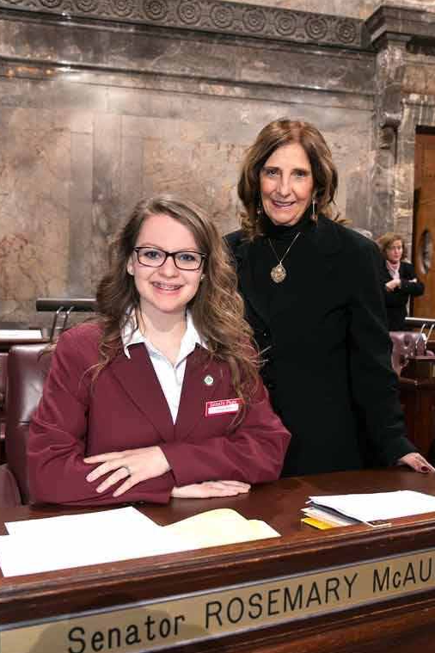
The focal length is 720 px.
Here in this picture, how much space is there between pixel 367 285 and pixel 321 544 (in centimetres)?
112

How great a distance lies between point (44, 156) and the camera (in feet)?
23.2

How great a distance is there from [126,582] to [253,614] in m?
0.23

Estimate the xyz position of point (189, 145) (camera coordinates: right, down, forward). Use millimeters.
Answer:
(-285, -1843, 7425)

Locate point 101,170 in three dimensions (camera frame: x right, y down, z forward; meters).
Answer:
(-1.15, -1.54, 7.22)

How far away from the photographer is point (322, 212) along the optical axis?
2.22m

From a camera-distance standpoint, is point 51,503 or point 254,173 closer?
point 51,503

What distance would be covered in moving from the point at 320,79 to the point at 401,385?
4.45 meters

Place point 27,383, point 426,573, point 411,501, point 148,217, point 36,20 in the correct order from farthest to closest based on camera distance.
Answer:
point 36,20
point 27,383
point 148,217
point 411,501
point 426,573

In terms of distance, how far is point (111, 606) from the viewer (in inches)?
40.1

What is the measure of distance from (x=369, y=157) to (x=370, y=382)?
20.1 feet

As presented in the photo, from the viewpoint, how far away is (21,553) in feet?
3.90

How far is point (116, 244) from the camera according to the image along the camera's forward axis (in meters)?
1.97

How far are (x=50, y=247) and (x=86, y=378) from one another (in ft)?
18.3

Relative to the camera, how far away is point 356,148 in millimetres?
7787

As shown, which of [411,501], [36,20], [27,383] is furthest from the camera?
[36,20]

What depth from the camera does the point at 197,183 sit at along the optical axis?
7.47m

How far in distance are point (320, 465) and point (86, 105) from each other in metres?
5.82

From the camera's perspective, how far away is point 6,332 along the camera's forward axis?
5515mm

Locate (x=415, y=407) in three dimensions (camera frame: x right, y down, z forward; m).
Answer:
(1.16, 0.47, 4.19)

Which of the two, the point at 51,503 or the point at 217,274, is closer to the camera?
the point at 51,503

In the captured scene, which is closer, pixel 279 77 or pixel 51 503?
pixel 51 503

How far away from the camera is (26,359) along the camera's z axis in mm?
2320
